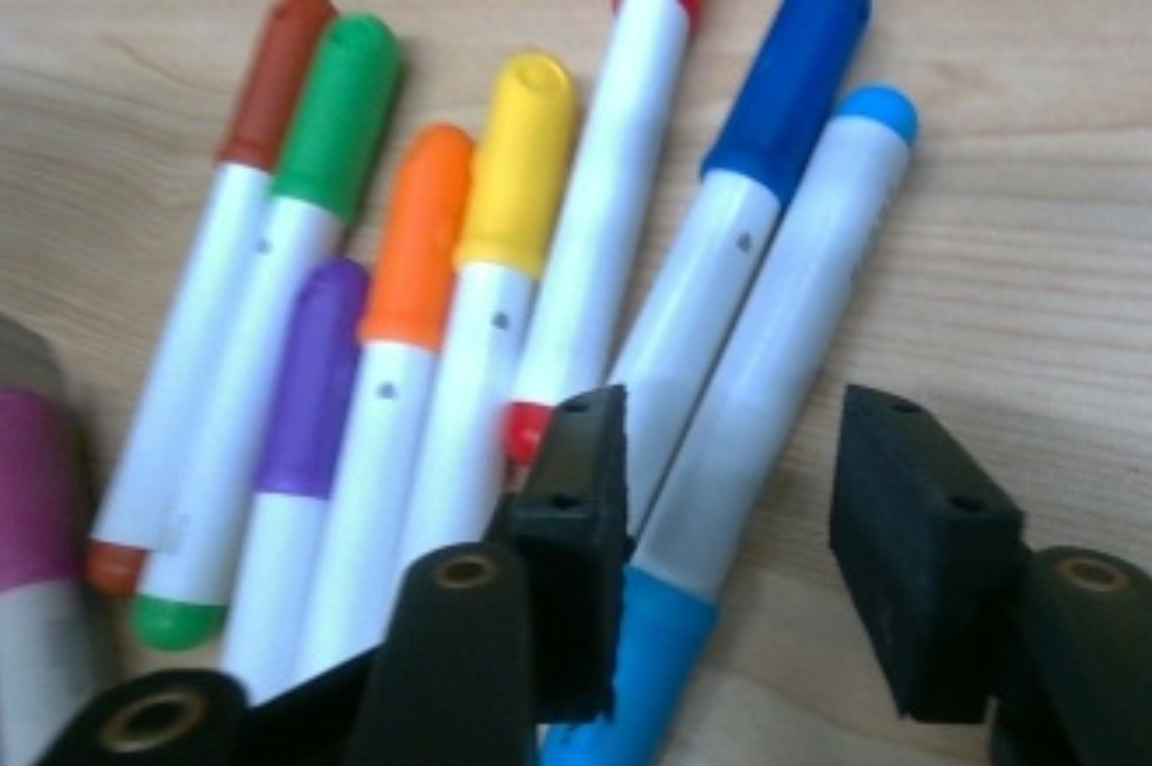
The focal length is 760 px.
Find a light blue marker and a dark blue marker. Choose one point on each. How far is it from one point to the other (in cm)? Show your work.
Light blue marker: pixel (772, 351), depth ≈ 11.9 cm
Dark blue marker: pixel (758, 173), depth ≈ 12.6 cm
Gap in the image plane ≈ 3.0 cm
Depth gap = 12.6 - 11.9 = 0.7 cm
Total distance = √(gap in the image plane² + depth gap²) = √(3.0² + 0.7²) = 3.1 cm
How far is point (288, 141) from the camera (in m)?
0.157
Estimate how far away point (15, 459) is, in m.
0.152
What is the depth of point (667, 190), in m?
0.147
